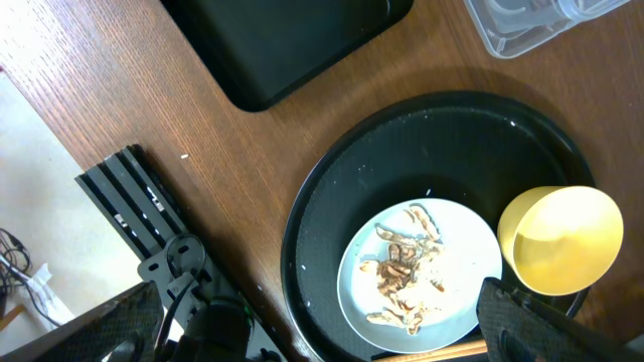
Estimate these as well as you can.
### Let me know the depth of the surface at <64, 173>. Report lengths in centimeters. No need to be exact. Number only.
103

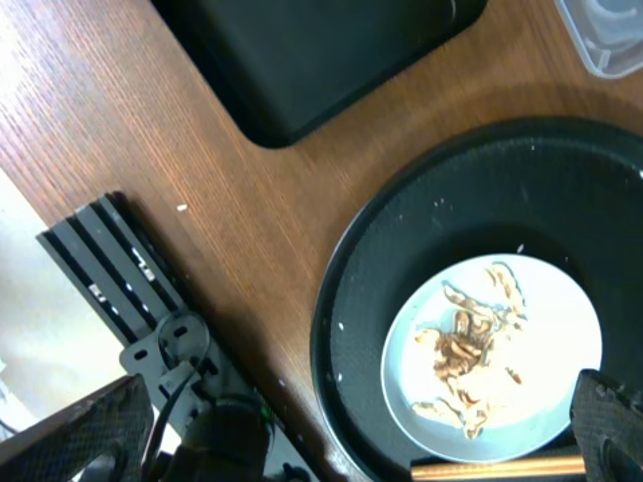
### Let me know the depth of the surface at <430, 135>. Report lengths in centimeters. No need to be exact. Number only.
33

